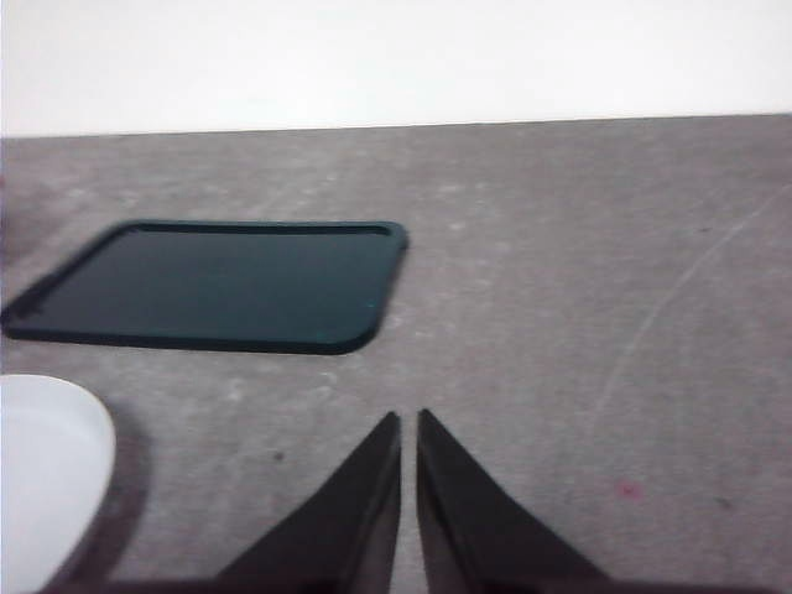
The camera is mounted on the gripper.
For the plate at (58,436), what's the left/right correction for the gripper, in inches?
left 7 inches
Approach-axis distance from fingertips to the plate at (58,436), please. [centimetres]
~14 centimetres
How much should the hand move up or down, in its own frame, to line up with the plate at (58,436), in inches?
down 4 inches
